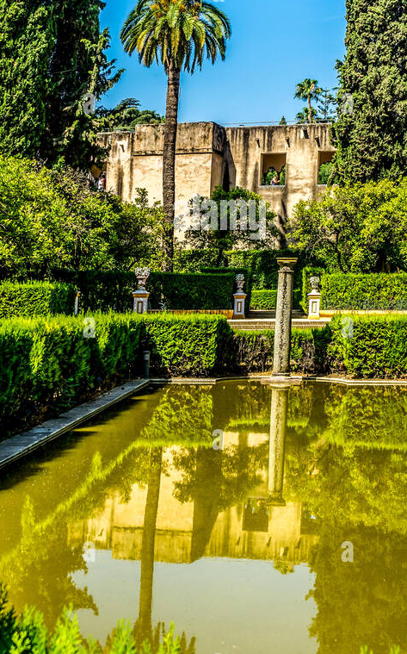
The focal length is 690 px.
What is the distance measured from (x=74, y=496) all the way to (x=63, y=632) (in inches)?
182

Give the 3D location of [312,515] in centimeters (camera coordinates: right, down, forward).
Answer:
(103, 175, 670)

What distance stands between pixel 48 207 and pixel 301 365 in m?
7.28

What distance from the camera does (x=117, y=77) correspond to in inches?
907

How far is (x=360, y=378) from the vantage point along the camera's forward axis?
55.1 feet

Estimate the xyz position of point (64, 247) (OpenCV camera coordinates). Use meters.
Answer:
(-3.84, -2.22, 19.19)

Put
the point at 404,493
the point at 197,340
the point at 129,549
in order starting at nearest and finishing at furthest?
the point at 129,549, the point at 404,493, the point at 197,340

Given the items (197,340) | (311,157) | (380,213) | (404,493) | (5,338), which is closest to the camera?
(404,493)

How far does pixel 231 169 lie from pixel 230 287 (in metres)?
13.2

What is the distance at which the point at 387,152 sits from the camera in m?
28.4

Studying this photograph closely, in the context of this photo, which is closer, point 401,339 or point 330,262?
point 401,339

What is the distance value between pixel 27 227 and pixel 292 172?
22.9 metres

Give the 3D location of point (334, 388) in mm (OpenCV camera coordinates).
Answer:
(2953, 1351, 15750)

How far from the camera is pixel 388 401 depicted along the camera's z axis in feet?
45.4

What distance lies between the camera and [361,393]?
14.9m

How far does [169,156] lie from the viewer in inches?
979

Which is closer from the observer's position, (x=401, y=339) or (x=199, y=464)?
(x=199, y=464)

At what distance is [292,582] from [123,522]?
1.88 metres

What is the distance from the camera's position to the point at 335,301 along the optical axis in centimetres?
2700

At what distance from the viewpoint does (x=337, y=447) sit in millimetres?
9518

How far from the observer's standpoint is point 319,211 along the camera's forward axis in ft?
94.0

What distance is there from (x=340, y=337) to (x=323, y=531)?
1104 cm

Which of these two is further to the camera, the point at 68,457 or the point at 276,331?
the point at 276,331
